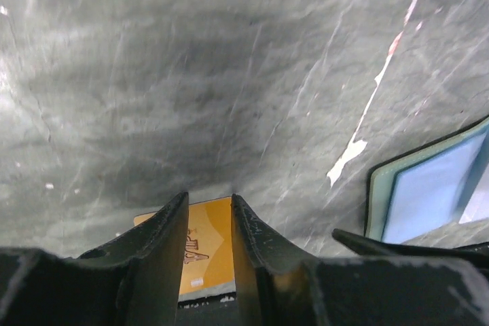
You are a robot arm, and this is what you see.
The gripper lines up with the card holder located at 424,185 by moving to the right.
The vertical direction in the picture that takes the orange plastic credit card located at 208,257 to the card holder located at 424,185 is up.
If the robot picked up the card holder located at 424,185, it would carry it to the orange plastic credit card located at 208,257 by moving it to the left in the frame.
